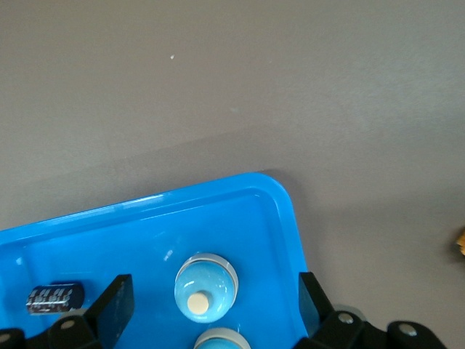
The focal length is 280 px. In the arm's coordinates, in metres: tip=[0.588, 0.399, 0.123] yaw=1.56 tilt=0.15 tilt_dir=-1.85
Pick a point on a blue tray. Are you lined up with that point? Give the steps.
Blue tray: pixel (237, 218)
Going straight down, the gripper lands at: (240, 225)
Error right in the image ≈ -0.002 m
Error up in the image ≈ 0.007 m
Image right, in the arm's axes = (cos(yaw), sin(yaw)) = (cos(1.56), sin(1.56)) = (0.011, 1.000)
Image up, in the arm's axes = (-sin(yaw), cos(yaw)) = (-1.000, 0.011)
Move = error right × image right + error up × image up = -0.002 × (0.011, 1.000) + 0.007 × (-1.000, 0.011) = (-0.007, -0.002) m
New position = tip + move = (0.588, 0.399) + (-0.007, -0.002) = (0.581, 0.397) m
Distance to move = √((-0.007)² + (-0.002)²) = 0.007 m
Lined up (within 0.02 m)? 0.007 < 0.02, so yes
